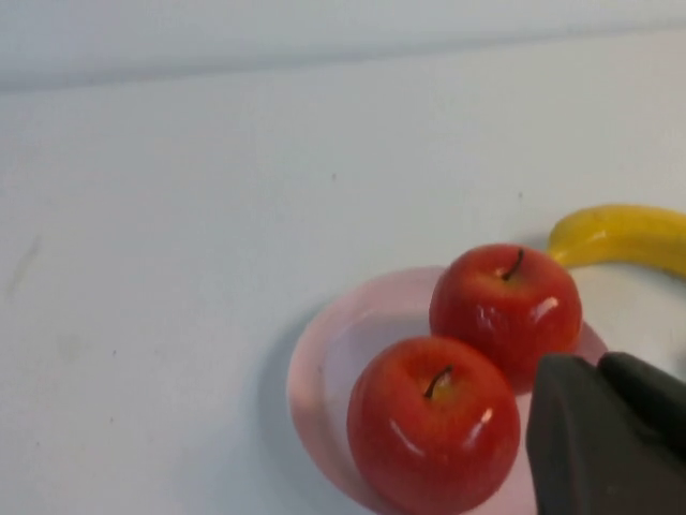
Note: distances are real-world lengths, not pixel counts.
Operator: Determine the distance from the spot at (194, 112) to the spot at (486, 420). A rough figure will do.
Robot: 468 mm
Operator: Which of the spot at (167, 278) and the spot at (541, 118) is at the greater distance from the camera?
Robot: The spot at (541, 118)
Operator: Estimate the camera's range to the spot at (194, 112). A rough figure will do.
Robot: 635 mm
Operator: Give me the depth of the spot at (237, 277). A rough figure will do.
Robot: 451 mm
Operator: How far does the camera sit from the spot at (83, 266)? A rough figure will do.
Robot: 469 mm
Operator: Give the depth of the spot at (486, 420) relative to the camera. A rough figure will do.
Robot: 272 mm
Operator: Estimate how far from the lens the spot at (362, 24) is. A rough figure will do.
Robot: 683 mm
